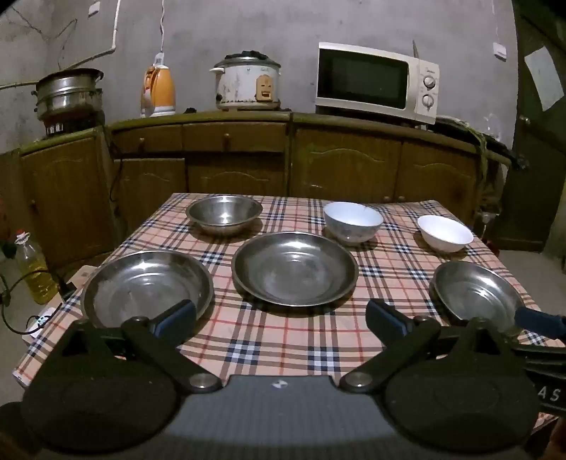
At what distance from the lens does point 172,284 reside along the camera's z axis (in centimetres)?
39.5

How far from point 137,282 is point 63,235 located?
85.8 centimetres

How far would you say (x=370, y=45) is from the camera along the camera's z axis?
0.98 meters

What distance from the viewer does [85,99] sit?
0.77m

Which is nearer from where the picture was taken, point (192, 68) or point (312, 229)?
point (312, 229)

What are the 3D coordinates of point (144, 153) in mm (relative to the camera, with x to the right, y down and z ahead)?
(-533, -346, 886)

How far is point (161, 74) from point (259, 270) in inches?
37.32

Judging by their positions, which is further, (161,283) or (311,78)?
(311,78)

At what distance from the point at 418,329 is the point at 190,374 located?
0.08 m

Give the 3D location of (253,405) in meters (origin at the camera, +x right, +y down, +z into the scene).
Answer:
(-0.006, 0.037, 0.051)

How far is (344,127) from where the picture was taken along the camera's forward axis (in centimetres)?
77.5

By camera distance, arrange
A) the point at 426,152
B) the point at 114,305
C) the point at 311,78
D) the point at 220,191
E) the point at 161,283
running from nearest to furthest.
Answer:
the point at 114,305 < the point at 161,283 < the point at 426,152 < the point at 220,191 < the point at 311,78

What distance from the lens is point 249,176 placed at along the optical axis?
0.89m

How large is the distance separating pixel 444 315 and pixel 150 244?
553 millimetres

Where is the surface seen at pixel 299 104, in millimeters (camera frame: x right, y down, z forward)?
(85, -675, 1172)

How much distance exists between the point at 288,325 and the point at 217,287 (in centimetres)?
13.3

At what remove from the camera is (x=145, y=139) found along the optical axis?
846 mm

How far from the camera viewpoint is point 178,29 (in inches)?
39.61

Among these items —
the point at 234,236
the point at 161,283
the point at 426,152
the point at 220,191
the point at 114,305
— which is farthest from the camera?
the point at 220,191

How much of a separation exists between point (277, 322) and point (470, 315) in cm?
32.0

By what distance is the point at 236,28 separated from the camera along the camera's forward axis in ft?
3.30

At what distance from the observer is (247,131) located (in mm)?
796
